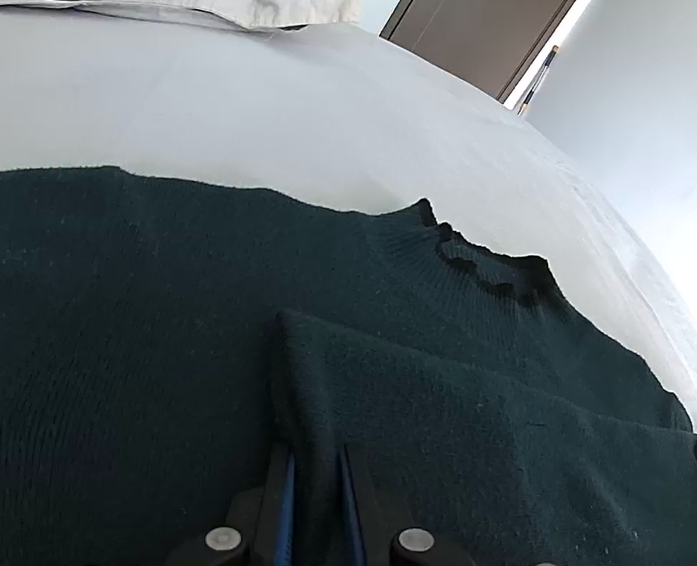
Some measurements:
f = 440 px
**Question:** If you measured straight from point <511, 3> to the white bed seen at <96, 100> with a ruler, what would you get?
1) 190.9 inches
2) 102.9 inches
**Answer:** 2) 102.9 inches

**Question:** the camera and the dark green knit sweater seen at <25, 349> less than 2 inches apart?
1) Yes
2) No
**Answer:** 2) No

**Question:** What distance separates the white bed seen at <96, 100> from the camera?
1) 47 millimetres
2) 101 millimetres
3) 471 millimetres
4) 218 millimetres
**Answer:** 4) 218 millimetres

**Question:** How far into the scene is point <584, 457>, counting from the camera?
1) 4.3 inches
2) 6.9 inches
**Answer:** 2) 6.9 inches

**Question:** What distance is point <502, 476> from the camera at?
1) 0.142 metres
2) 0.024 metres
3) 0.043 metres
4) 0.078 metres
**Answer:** 1) 0.142 metres

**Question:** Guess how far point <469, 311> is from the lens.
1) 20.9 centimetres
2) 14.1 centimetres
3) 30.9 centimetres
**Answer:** 1) 20.9 centimetres

